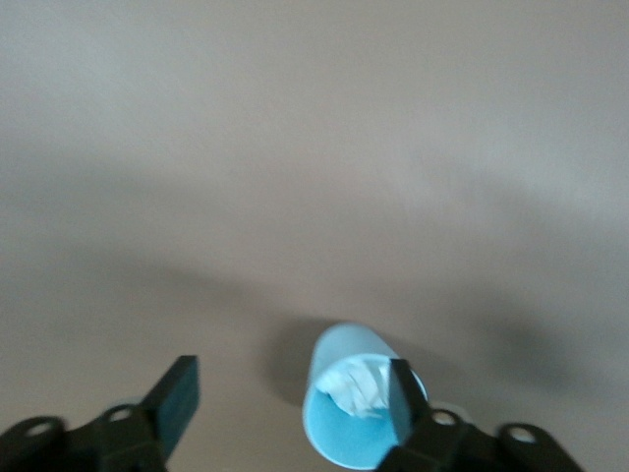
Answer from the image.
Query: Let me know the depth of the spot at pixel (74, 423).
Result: The spot at pixel (74, 423) sits about 30.7 cm away.
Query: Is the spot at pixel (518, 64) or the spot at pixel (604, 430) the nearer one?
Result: The closer one is the spot at pixel (518, 64).
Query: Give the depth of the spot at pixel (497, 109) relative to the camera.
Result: I'd estimate 28.8 cm.
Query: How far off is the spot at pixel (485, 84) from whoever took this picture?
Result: Its depth is about 28.5 cm.
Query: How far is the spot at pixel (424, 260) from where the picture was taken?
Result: 30.2 cm from the camera.
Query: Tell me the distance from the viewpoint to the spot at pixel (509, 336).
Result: It's roughly 31.5 cm from the lens.
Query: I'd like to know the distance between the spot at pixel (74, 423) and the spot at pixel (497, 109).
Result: Just about 41.8 cm.
